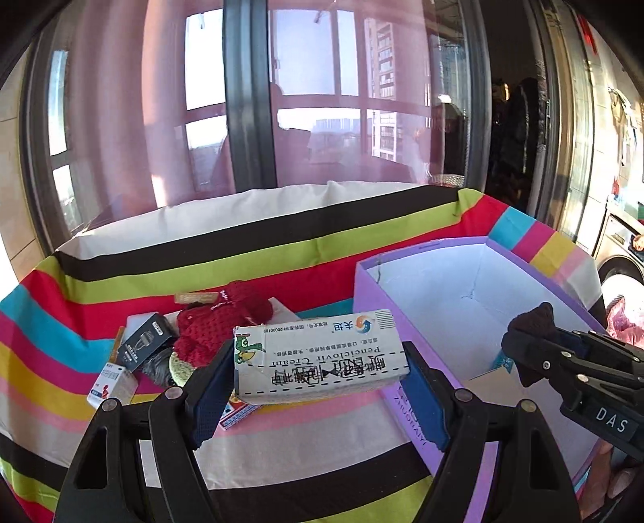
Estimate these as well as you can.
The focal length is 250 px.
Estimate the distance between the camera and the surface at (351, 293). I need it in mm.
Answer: 388mm from the camera.
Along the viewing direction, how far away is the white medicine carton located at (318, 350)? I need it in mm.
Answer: It's roughly 100mm from the lens.
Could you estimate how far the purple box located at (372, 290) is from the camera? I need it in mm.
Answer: Its depth is about 235mm.
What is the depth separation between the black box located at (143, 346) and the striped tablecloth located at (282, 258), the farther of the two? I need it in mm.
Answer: The striped tablecloth located at (282, 258) is 130mm farther back.
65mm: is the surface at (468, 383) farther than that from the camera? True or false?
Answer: true
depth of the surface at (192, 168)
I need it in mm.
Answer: Approximately 426mm.
